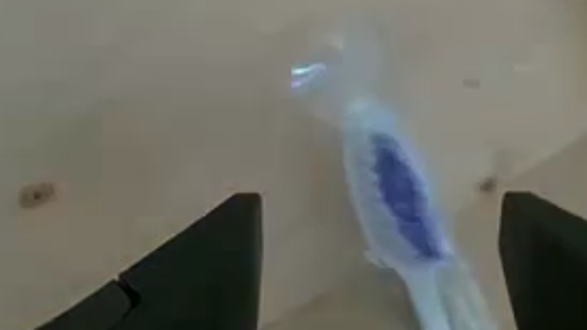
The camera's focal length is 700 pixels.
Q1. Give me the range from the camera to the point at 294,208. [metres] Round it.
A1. Depth: 0.13 metres.

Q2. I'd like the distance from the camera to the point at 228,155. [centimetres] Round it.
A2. That's 12 centimetres.

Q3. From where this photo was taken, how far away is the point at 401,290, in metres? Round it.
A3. The camera is 0.13 metres from the point at 401,290.

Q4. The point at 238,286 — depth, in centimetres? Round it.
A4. I'd say 9 centimetres.

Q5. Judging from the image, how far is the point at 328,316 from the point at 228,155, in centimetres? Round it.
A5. Straight line: 3 centimetres.

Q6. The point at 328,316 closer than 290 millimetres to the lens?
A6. Yes.

